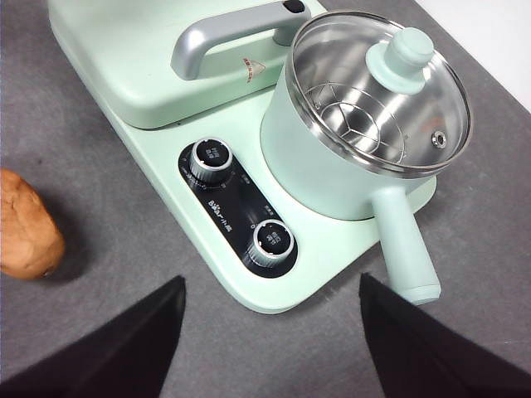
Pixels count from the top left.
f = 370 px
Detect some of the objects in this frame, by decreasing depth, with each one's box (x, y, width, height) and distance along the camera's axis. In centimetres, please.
glass pot lid: [285, 12, 186, 166]; 35.9 cm
mint green pot: [261, 12, 210, 291]; 34.9 cm
mint green breakfast machine: [49, 0, 421, 313]; 29.5 cm

